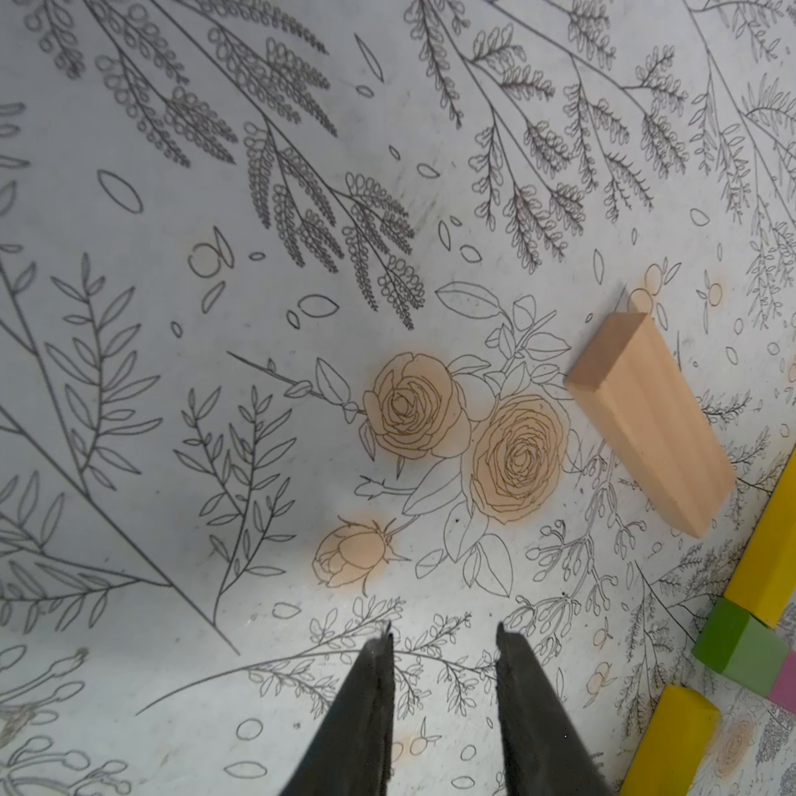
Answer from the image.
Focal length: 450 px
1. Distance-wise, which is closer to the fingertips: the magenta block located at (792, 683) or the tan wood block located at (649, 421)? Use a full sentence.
Weighing the magenta block located at (792, 683) against the tan wood block located at (649, 421), the one closer to the hand is the tan wood block.
